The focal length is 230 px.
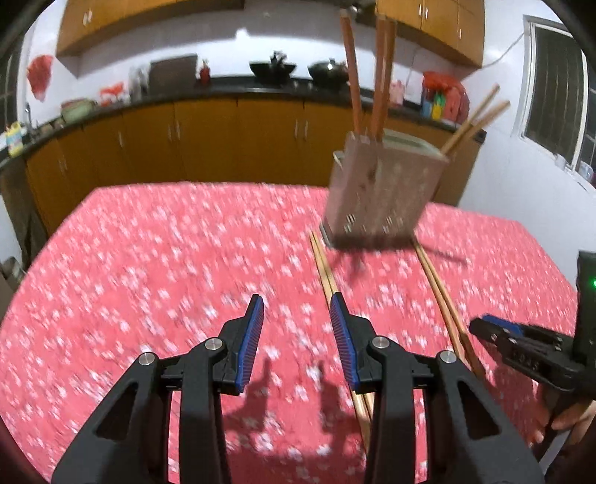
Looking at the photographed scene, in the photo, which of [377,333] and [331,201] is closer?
[377,333]

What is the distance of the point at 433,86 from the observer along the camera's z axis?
55.51 inches

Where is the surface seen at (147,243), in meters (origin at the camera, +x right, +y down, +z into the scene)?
(-0.195, 0.002, 0.254)

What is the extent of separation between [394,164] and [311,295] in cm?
16.3

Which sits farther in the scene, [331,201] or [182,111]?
[182,111]

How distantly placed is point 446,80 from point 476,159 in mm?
773

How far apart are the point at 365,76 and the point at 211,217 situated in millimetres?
1921

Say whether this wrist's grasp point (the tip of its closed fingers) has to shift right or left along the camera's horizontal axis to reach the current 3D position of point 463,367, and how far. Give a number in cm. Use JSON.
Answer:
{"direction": "right", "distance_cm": 5.8}

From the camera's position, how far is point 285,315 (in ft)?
0.681

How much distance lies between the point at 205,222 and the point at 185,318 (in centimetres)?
15.4

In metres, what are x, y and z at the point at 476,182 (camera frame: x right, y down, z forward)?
(1.570, -0.520, 1.516)

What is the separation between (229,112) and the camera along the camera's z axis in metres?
1.110

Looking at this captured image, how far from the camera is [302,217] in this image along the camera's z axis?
335 millimetres

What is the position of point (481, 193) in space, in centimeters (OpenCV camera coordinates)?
(158.1, -41.9, 147.1)

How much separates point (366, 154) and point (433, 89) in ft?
6.913

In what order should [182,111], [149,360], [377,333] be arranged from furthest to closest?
[182,111] → [377,333] → [149,360]

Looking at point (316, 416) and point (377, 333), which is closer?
point (316, 416)

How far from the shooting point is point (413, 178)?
0.767 feet

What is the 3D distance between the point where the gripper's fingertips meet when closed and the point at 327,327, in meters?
0.089

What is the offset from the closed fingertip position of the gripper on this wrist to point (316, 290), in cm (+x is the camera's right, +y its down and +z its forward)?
(2.0, 1.6, 10.5)

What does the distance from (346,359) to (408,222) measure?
0.827 ft

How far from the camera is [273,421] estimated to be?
5.09 inches

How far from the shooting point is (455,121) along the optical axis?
1424 millimetres

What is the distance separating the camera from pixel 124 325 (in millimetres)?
163

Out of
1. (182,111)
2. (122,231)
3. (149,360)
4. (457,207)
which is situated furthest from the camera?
(457,207)

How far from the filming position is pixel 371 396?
14.7 centimetres

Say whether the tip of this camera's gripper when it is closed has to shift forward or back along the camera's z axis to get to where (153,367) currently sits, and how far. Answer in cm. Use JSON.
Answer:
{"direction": "back", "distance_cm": 7.1}
